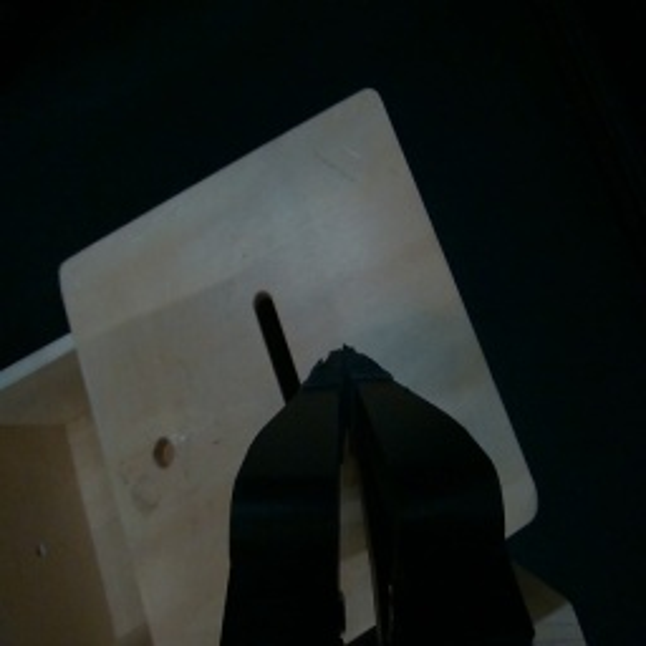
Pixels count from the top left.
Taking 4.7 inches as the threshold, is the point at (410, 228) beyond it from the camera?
yep
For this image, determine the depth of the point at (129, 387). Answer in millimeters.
157 millimeters
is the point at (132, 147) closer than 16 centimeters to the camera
nope
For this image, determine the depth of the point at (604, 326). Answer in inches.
10.9 inches
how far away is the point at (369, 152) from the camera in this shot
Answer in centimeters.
17.3 centimeters
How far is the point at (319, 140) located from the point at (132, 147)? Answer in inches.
7.7 inches
